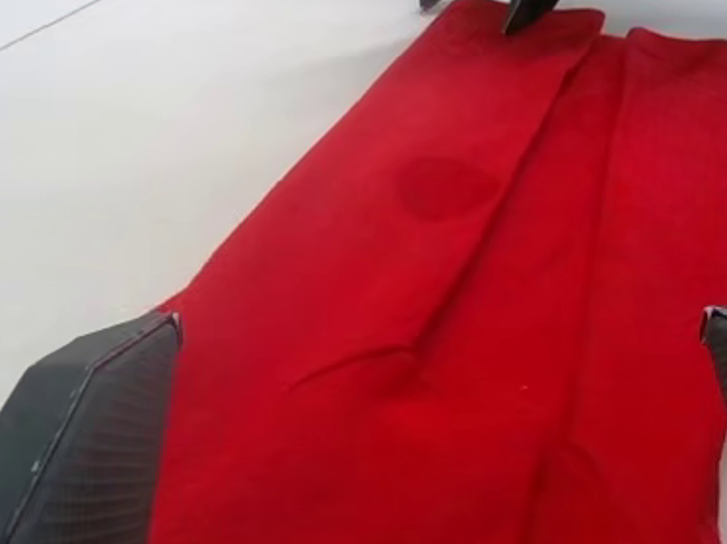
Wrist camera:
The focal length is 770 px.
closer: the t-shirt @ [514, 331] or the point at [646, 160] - The t-shirt @ [514, 331]
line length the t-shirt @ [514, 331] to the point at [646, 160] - 4.7 inches
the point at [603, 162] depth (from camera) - 12.0 inches
